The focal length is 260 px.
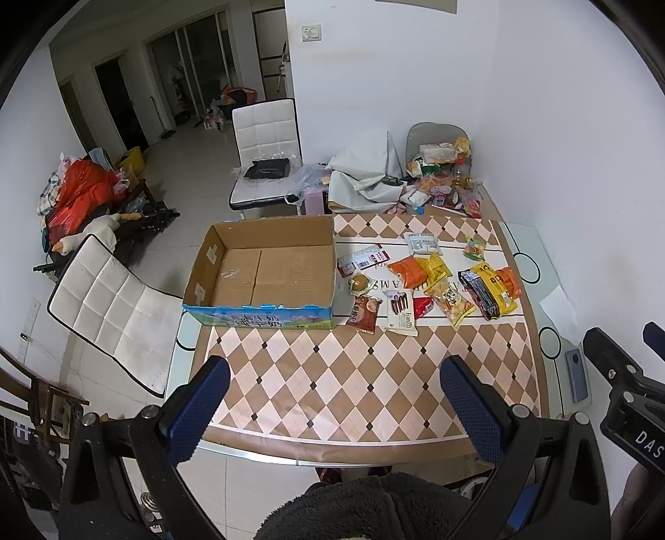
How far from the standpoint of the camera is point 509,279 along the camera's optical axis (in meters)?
0.59

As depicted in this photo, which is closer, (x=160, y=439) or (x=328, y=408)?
(x=160, y=439)

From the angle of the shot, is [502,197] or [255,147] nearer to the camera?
[502,197]

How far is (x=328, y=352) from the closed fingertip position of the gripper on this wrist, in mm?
423

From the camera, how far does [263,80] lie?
2.74 m

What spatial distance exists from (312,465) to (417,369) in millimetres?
296

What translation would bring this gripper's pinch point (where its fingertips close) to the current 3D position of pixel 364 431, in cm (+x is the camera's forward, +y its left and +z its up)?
(31.0, -5.9, -26.0)

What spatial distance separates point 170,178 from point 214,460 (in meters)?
2.74

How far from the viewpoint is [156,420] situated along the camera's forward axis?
0.207 feet

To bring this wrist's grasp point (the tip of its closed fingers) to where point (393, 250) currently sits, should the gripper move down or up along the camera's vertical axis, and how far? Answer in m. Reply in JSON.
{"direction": "up", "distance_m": 0.121}

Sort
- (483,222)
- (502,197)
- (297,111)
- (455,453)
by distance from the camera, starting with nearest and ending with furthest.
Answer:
(455,453)
(483,222)
(502,197)
(297,111)

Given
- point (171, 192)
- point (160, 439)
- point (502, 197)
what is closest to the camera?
point (160, 439)

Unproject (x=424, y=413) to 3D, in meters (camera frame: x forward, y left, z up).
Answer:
(0.453, -0.185, -0.269)

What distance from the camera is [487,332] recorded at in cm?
54.0

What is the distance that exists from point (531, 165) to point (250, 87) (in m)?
3.77

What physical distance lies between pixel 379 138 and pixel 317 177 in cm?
40.1

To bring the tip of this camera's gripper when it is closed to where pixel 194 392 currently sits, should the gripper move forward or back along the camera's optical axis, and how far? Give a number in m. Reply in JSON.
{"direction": "back", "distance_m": 0.048}

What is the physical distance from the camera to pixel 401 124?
113.7 centimetres

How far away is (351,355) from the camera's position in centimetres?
53.1

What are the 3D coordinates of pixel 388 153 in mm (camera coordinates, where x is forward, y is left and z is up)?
(1204, -285, 677)

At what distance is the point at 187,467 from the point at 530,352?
1.50 metres

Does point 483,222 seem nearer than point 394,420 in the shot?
No

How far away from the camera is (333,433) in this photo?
1.450 feet

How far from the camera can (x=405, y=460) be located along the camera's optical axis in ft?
1.31

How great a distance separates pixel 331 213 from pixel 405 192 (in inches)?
15.47

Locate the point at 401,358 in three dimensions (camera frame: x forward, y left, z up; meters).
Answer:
(0.523, -0.145, -0.164)

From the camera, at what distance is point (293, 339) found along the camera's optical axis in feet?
1.82
